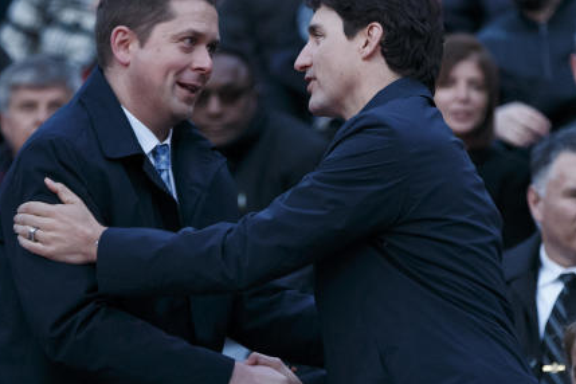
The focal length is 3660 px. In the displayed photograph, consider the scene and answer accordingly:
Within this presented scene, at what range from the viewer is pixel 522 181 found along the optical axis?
1529 cm

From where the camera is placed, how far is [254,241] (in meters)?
8.77

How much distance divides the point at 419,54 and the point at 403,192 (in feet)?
1.58

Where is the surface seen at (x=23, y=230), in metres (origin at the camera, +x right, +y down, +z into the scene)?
(-0.65, 0.09, 8.99)

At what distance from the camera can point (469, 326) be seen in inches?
344

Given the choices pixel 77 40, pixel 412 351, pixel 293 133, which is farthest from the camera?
pixel 77 40

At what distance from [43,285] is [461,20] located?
9.84 meters

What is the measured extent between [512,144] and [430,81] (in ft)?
22.2

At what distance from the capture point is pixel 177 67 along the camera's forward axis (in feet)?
30.9

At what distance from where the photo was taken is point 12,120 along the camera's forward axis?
16.2 metres

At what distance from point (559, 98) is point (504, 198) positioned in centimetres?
161

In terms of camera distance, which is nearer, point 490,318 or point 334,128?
point 490,318

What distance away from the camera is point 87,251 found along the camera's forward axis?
29.2ft

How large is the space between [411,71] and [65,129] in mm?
900

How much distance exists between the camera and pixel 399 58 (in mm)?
9089

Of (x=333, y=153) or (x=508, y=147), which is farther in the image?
(x=508, y=147)

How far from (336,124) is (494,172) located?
2079 millimetres

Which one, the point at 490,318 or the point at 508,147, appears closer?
the point at 490,318

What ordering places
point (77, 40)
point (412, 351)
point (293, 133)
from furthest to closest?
point (77, 40), point (293, 133), point (412, 351)

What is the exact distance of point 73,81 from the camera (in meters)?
16.7

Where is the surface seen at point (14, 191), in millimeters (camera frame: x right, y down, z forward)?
(-691, -2, 9264)

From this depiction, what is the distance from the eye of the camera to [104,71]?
9666 mm

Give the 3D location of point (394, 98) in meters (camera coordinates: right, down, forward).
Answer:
(0.26, -0.23, 9.03)
